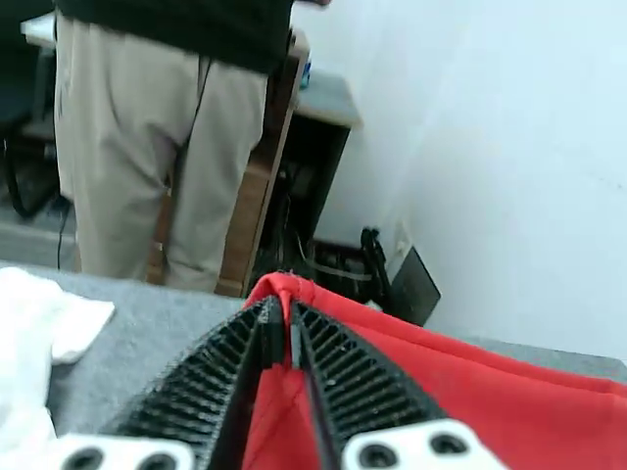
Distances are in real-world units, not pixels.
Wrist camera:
The distance from the spot at pixel [482, 211] to the spot at pixel [446, 305] is 27.1 cm.
The spot at pixel [482, 211] appears at a camera distance of 104.6 cm.
Relative to the camera, the spot at pixel [481, 43] sits at a depth of 108.2 cm.
